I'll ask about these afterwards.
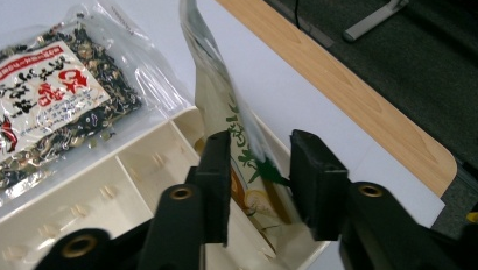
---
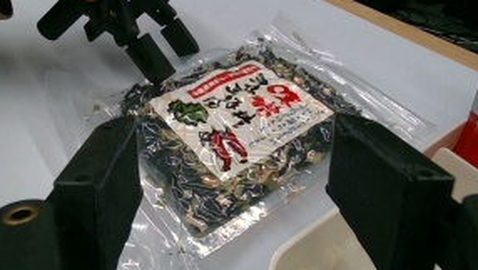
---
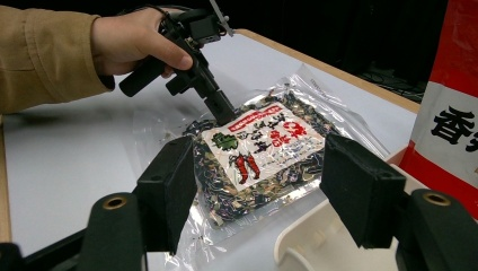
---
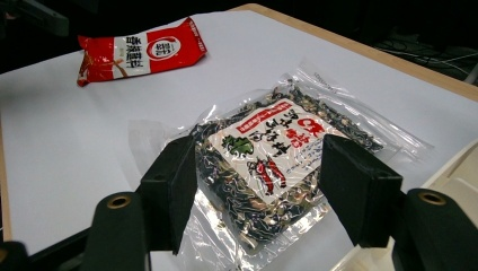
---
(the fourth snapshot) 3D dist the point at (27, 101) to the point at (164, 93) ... 205 mm
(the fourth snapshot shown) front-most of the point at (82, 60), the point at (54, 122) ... The point at (54, 122)
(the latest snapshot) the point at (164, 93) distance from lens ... 361 mm
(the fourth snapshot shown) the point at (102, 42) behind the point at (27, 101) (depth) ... 88 mm
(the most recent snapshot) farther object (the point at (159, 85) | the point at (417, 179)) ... The point at (159, 85)
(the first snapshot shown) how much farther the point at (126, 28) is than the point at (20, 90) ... 57 mm
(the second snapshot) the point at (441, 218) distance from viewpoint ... 75 mm
